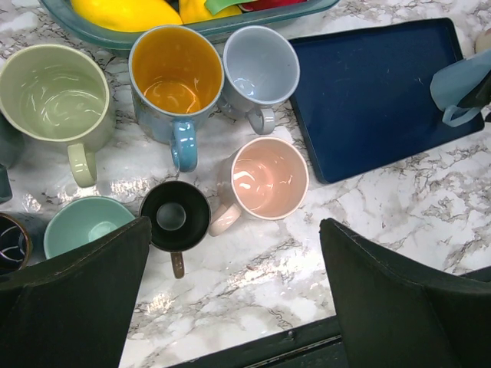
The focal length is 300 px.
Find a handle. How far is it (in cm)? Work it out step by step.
Position in the image: (82, 160)
Opposite edges: (79, 143), (86, 186)
Apparent size = √((86 - 79)² + (186 - 143)²) = 44 px
Real size ≈ 3.9 cm
Distance from the camera = focal length × real size / apparent size = 300 × 3.9 / 44 = 26.6 cm
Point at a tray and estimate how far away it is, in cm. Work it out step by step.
Position in the image: (365, 109)
Opposite edges: (362, 29), (401, 159)
Apparent size = √((401 - 362)² + (159 - 29)²) = 136 px
Real size ≈ 21.8 cm
Distance from the camera = focal length × real size / apparent size = 300 × 21.8 / 136 = 48.1 cm
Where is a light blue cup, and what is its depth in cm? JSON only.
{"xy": [453, 83], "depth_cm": 46.9}
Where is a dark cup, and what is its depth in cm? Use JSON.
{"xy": [176, 207], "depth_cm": 35.8}
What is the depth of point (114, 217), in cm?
32.8
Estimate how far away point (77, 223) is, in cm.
31.1
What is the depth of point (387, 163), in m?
0.469
